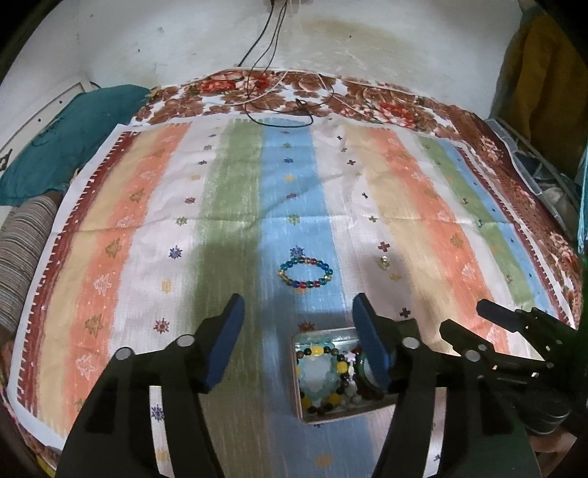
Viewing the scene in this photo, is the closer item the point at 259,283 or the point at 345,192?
the point at 259,283

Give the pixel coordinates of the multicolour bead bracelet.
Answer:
(305, 272)

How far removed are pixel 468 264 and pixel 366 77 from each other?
0.84m

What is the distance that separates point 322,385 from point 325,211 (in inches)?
10.58

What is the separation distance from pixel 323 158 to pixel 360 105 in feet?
1.32

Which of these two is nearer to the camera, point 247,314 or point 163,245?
point 247,314

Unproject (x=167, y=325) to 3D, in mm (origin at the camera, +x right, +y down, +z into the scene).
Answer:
(-166, 105, 240)

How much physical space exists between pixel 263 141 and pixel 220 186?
0.598ft

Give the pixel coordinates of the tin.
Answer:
(299, 383)

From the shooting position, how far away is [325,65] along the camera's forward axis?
69.9 cm

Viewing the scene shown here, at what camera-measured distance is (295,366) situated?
18.6cm

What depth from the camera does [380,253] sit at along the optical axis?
0.34m

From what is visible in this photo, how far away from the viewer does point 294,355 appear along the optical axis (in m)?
0.19

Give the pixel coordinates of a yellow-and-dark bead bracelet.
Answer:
(323,378)

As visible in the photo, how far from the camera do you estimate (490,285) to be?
1.060ft

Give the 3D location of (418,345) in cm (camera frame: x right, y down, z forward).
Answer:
(4.5, 3.9, 7.0)

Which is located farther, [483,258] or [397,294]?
[483,258]

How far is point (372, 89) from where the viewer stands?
72.2cm

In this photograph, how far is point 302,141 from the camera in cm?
51.6

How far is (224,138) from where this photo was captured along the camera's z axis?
49.9cm
